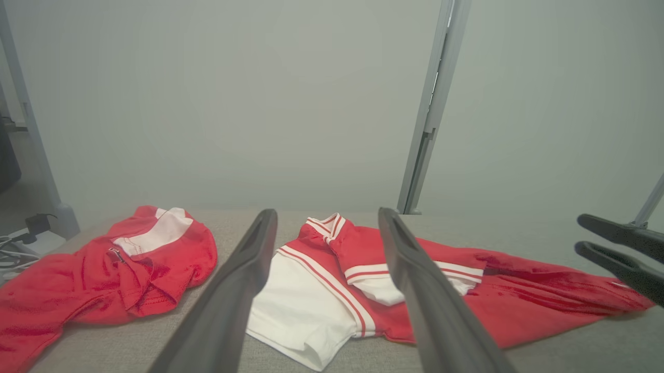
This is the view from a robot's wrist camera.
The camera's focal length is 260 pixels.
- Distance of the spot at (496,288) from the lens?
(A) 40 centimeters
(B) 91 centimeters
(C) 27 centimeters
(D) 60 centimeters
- (C)
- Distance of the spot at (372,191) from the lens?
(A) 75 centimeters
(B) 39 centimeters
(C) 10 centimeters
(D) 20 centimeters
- (A)
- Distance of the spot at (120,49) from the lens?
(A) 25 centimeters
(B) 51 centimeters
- (B)
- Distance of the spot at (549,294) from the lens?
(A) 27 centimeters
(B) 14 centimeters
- (A)
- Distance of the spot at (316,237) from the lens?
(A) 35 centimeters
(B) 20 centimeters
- (A)
